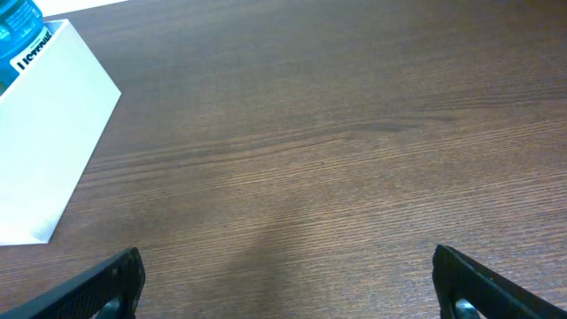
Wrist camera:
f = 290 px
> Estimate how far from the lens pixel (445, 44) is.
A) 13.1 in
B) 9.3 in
A)
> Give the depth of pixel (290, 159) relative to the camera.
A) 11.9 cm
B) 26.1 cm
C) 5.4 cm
B)
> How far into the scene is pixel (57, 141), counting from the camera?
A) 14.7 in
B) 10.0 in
B)
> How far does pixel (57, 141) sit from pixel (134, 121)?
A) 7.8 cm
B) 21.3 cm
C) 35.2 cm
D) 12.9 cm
A)
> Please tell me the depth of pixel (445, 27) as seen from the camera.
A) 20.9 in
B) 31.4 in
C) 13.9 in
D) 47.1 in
C)
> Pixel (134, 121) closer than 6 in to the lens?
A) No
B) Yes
A)
